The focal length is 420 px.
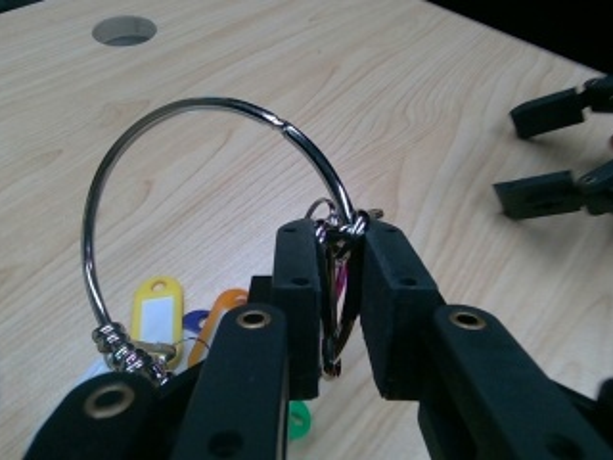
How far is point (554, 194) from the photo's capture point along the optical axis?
0.712ft

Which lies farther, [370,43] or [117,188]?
[370,43]

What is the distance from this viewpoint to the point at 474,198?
25.3 centimetres

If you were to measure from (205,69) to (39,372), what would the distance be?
0.754 ft

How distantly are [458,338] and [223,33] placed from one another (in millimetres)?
342

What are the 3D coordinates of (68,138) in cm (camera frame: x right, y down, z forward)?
(-14.6, -5.6, 25.0)

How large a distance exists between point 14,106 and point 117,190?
4.24 inches

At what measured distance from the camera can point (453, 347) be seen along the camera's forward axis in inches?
2.52

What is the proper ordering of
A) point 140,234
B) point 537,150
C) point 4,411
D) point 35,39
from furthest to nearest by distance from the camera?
point 35,39 > point 537,150 > point 140,234 > point 4,411

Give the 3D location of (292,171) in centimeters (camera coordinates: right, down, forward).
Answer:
(-0.9, -3.5, 25.1)

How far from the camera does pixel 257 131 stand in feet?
0.889

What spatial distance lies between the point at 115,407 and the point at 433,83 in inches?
12.95

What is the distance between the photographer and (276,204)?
0.235 meters

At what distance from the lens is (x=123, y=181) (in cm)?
23.3

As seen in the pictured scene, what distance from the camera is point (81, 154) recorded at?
24.3cm

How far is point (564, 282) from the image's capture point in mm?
221

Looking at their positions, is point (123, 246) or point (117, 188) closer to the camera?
point (123, 246)
